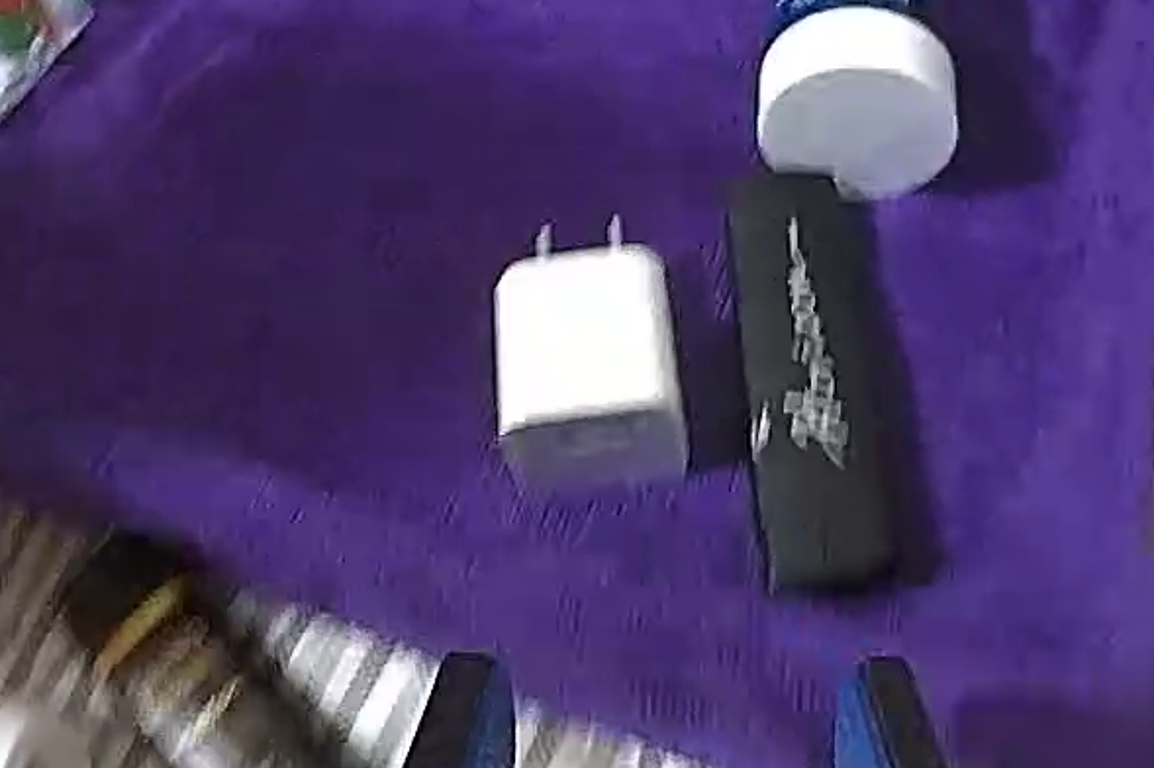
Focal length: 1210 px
Question: How wide does the hand have to open to take the white charger at (x=590, y=381)? Use a full sentence.
Answer: The width across the white charger at (x=590, y=381) works out to 2.8 cm.

Question: How far is the white charger at (x=590, y=381) from where the picture was taken? Use a full sentence.
Answer: From where the picture was taken, the white charger at (x=590, y=381) is about 17.9 cm away.

